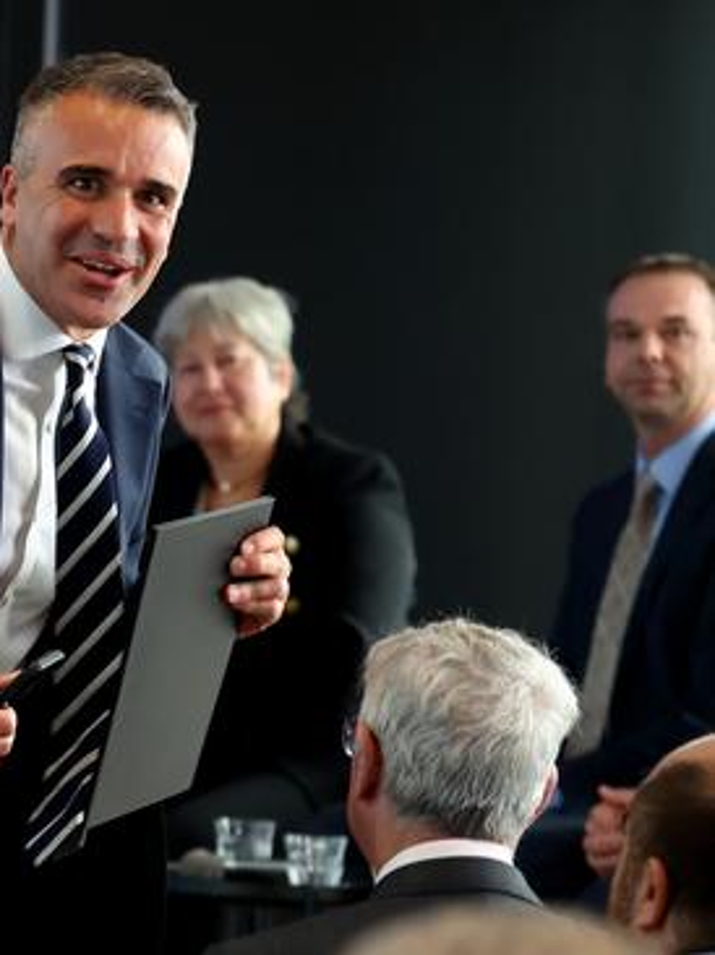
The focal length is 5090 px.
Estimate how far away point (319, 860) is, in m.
8.391
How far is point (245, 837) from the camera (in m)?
8.835
